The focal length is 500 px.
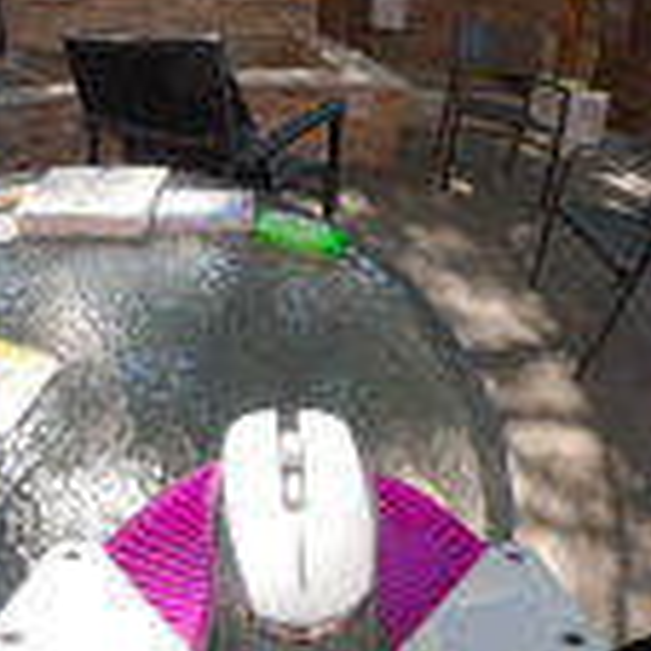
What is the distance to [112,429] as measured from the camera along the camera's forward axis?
1.018 ft

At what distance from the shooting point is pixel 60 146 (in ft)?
6.819

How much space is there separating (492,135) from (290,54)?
65.52 inches

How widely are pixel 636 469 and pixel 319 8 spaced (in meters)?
3.979

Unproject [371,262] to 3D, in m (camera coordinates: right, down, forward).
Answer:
(0.046, -0.063, 0.499)

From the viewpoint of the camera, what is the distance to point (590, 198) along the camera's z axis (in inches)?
107.04

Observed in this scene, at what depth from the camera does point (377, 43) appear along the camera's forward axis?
4.086 metres

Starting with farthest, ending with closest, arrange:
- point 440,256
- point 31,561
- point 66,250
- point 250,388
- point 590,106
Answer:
point 590,106 > point 440,256 > point 66,250 > point 250,388 > point 31,561

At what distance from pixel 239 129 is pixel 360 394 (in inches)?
34.43

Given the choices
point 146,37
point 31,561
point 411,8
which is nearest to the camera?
point 31,561

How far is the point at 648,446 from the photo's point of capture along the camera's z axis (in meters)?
1.283

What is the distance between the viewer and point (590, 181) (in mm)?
2972

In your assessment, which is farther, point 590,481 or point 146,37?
point 590,481

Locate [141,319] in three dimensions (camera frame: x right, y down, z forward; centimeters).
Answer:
(-15.2, -0.3, 39.9)

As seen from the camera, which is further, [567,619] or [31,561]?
[31,561]

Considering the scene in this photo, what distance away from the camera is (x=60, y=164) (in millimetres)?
2127

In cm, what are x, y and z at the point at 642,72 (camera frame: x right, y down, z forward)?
(331.3, -247.3, 387.3)

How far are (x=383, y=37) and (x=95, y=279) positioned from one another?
14.832ft

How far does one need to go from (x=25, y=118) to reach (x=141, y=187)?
6.663 feet

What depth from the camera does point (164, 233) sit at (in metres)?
0.504

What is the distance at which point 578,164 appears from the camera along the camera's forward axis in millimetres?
3222

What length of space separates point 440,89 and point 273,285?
3789mm

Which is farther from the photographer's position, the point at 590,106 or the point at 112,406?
the point at 590,106
